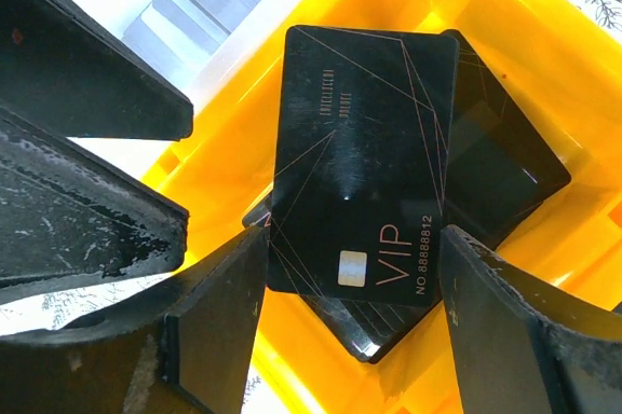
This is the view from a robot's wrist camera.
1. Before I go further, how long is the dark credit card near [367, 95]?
about 3.3 in
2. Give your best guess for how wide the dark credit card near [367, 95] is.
about 2.1 in
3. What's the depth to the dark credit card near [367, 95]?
about 5.7 in
